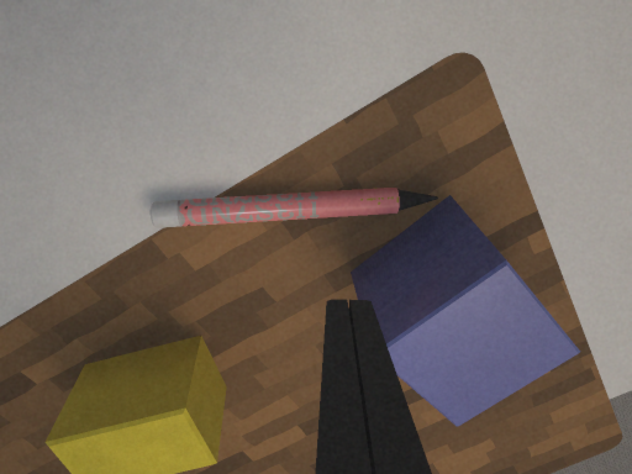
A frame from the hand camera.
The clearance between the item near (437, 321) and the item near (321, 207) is 0.5 centimeters.
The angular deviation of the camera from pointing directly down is 29 degrees.
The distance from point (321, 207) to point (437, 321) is 6.4 centimeters.
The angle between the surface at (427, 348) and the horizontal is 0 degrees.
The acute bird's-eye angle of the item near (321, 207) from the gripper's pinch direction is 2 degrees.
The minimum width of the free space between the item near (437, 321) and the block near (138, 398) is 8.1 centimeters.
